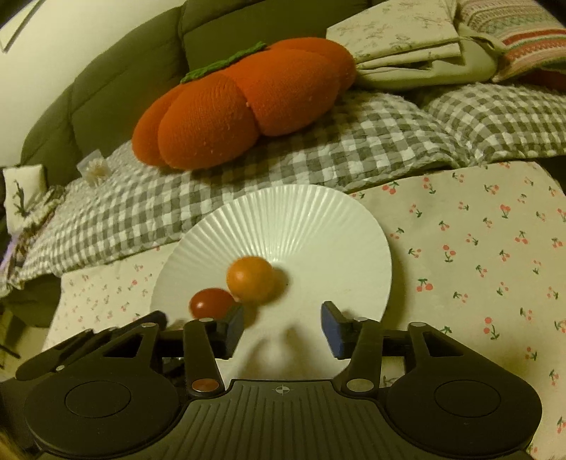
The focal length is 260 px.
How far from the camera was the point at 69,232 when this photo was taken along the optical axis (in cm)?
39.3

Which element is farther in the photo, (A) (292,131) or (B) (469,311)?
(A) (292,131)

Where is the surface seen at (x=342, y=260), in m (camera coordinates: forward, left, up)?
(0.208, -0.047, -0.013)

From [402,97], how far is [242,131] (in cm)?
30.6

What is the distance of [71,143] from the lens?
771mm

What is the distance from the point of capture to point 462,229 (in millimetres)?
207

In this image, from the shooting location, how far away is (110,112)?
2.302 ft

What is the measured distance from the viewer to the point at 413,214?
0.767 feet

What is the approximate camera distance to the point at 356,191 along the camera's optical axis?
0.269m

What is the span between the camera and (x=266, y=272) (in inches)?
8.36

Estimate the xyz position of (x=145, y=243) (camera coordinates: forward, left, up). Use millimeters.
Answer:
(338, 196, 1)

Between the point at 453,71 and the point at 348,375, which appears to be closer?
the point at 348,375

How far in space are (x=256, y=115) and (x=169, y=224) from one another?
17.7cm

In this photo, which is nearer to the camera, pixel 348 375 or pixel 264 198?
pixel 348 375

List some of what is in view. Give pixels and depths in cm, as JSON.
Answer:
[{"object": "orange fruit", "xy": [250, 280], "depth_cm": 20.6}, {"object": "red fruit", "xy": [209, 303], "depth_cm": 19.6}]

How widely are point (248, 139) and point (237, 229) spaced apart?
10.2 centimetres

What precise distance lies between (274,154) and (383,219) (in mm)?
154

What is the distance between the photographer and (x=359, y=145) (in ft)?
0.919
